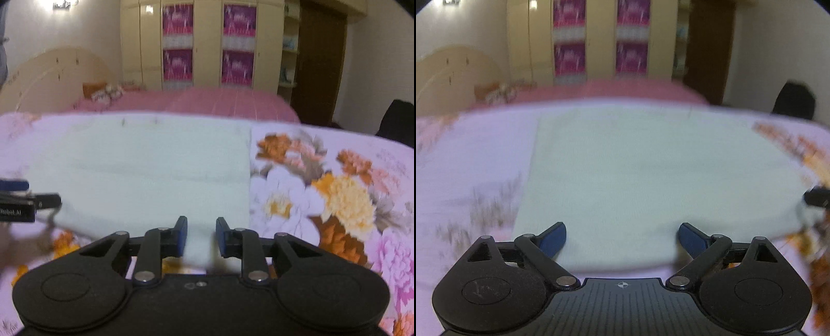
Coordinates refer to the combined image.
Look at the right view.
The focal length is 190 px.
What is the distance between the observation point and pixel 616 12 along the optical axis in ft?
5.387

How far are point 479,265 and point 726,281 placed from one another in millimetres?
95

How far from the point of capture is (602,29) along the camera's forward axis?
177.7 centimetres

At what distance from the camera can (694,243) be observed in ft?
0.342

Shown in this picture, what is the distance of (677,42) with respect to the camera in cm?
228.9

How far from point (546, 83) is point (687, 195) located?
2.552 m

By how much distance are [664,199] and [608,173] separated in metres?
0.057

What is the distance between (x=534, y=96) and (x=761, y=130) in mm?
1707

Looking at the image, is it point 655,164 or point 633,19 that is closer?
point 655,164

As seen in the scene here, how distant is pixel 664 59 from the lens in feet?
6.863

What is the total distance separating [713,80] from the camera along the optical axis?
108.37 inches

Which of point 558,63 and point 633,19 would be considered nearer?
point 633,19

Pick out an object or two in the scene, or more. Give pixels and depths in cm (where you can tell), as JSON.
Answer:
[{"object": "flowered bedsheet", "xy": [467, 166], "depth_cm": 21.0}, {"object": "black chair", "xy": [794, 101]}, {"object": "pale white folded cloth", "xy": [643, 176], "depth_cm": 17.7}]

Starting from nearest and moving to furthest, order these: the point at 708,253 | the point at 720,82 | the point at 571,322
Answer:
the point at 571,322 → the point at 708,253 → the point at 720,82

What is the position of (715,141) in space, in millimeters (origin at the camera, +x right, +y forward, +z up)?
(123, 234, 49)

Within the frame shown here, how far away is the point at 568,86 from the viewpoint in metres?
1.649

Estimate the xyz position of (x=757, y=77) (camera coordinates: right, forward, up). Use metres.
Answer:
(2.058, 2.108, 1.540)

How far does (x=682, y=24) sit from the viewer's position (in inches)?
81.94
